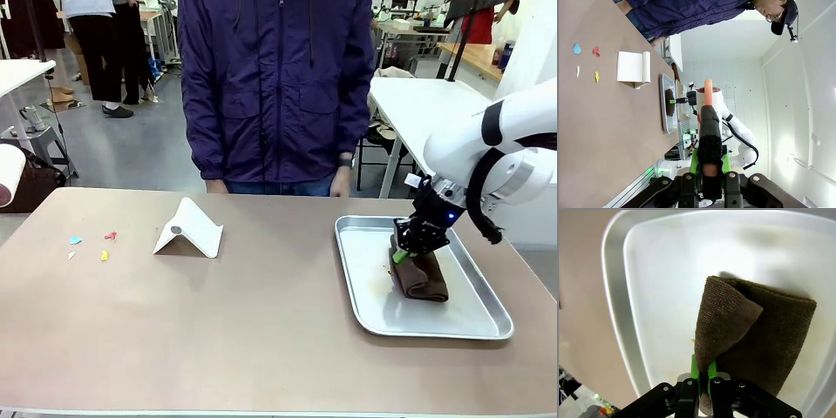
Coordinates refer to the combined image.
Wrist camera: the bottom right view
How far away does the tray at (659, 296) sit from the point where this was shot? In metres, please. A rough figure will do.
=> 0.18 meters
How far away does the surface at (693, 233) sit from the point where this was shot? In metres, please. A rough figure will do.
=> 0.14 meters
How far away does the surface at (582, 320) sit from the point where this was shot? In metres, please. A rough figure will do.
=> 0.27 meters
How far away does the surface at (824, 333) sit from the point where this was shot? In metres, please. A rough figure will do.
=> 0.12 meters
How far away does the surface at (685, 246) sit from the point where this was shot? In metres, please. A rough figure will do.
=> 0.14 meters
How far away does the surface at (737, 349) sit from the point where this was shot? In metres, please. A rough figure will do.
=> 0.14 meters
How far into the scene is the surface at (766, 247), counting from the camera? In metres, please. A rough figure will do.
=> 0.12 meters
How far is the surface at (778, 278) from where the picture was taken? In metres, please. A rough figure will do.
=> 0.13 meters
